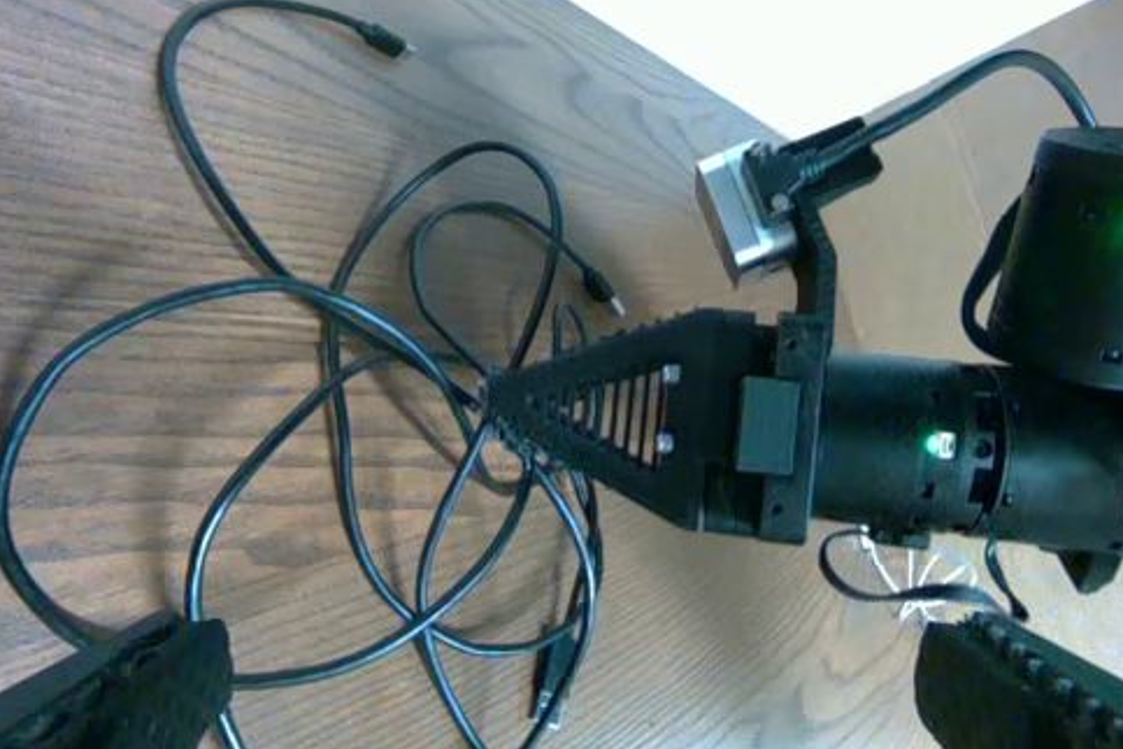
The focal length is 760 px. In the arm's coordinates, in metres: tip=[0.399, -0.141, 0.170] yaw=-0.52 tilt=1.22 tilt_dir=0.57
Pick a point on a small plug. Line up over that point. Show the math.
Small plug: at (603, 294)
Going straight down, the gripper lands at: (26, 736)
Gap right in the picture ≈ 0.227 m
Gap up in the picture ≈ 0.270 m
Picture right, in the arm's axes = (cos(yaw), sin(yaw)) = (cos(-0.52), sin(-0.52)) = (0.868, -0.497)
Picture up, in the arm's axes = (-sin(yaw), cos(yaw)) = (0.497, 0.868)
Move = gap right * picture right + gap up * picture up = 0.227 * (0.868, -0.497) + 0.270 * (0.497, 0.868) = (0.331, 0.122) m
New position = tip + move = (0.399, -0.141) + (0.331, 0.122) = (0.730, -0.019) m
Length of the move = sqrt(0.331^2 + 0.122^2) = 0.353 m
Lined up to begin with (within 0.02 m)? 0.353 >= 0.02, so no
